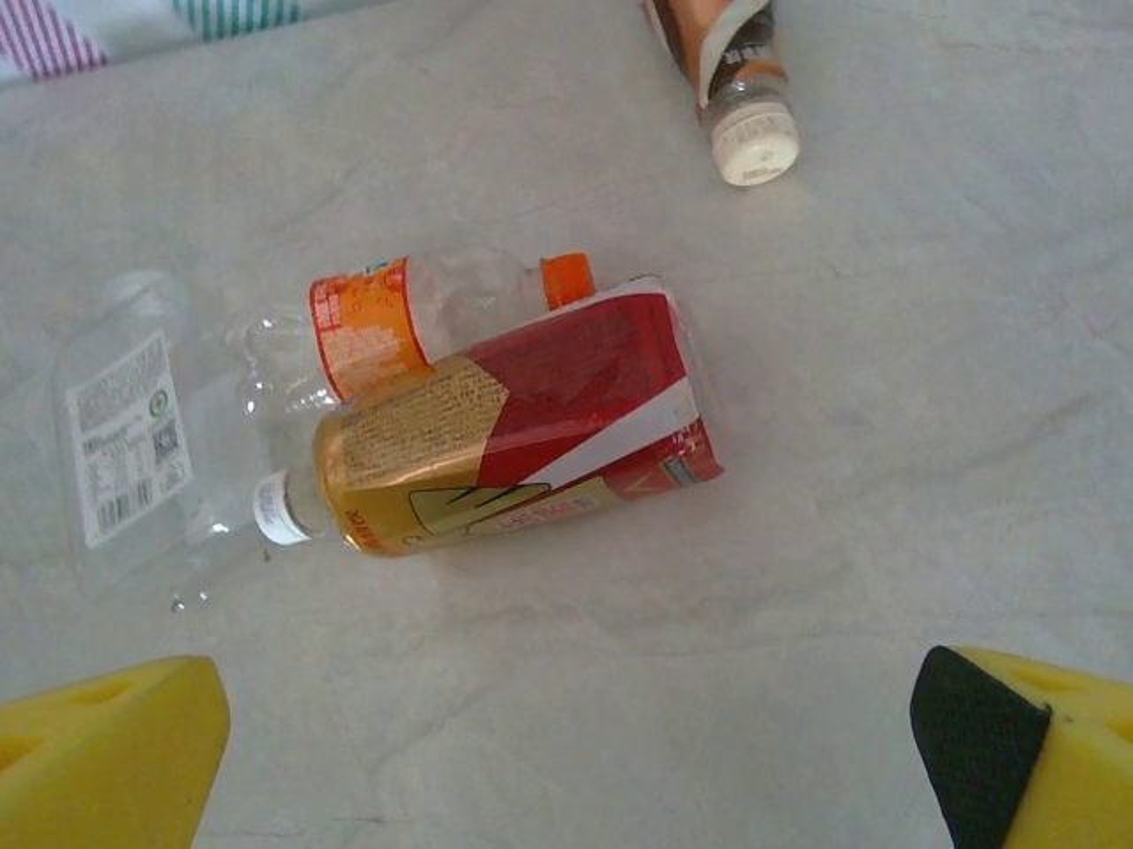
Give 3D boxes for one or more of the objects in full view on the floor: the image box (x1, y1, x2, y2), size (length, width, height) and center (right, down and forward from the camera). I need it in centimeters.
1. clear plastic container: [251, 278, 722, 555]; [17.7, 5.9, 6.6]; [-3.4, 1.5, 26.1] cm

